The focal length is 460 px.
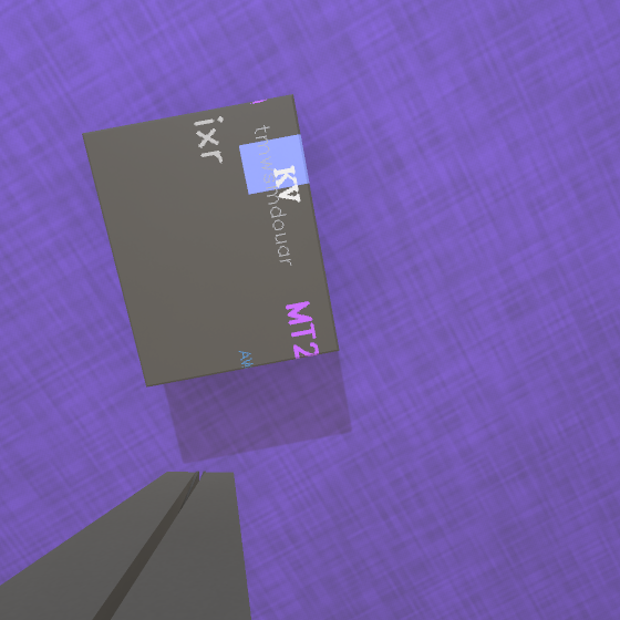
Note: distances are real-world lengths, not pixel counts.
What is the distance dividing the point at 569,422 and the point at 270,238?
149 mm

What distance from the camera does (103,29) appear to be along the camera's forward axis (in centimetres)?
16.5

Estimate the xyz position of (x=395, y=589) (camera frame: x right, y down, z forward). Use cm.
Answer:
(3.8, 12.5, 20.6)

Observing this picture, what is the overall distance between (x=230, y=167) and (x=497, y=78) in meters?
0.11

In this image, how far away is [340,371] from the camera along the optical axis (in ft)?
0.62

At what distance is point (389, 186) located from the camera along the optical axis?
0.18 m

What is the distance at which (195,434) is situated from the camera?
191mm

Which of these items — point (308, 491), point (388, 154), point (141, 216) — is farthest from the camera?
point (308, 491)

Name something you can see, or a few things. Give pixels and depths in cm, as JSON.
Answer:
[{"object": "box", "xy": [215, 239], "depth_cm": 15.3}]

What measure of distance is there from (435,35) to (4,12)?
0.506 feet

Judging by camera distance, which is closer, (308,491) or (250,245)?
(250,245)

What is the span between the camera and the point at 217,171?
149 mm

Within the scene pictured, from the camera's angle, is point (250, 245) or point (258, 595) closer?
point (250, 245)

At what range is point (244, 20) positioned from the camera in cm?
16.6

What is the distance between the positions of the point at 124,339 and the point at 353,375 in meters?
0.09

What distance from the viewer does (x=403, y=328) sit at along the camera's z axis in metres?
0.19

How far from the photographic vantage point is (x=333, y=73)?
170 millimetres

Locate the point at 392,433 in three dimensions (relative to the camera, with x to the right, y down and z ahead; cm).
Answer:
(3.5, 5.2, 19.4)
